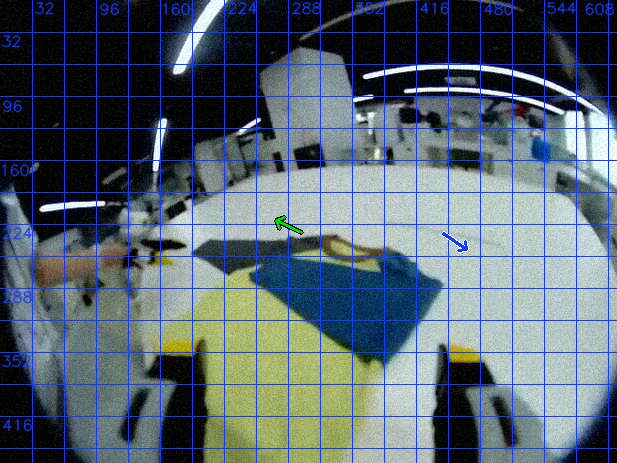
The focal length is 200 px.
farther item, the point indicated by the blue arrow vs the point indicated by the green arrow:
the point indicated by the green arrow
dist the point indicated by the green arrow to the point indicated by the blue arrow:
529 mm
